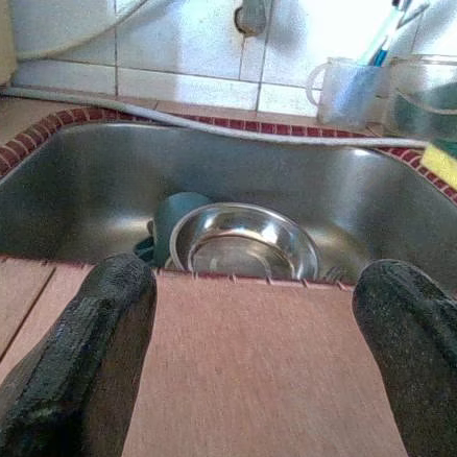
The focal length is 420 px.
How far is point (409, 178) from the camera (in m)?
0.450
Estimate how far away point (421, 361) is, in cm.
7.5
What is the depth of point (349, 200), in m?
0.523
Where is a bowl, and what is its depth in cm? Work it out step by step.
Pixel: (224, 239)
Edges: (171, 233), (314, 245)
Span in the image = √((314 - 171)² + (245 - 233)²) = 144 px
Physical span ≈ 13.9 cm
Depth = focal length · physical span / span in the image = 420 · 13.9 / 144 = 40.5 cm
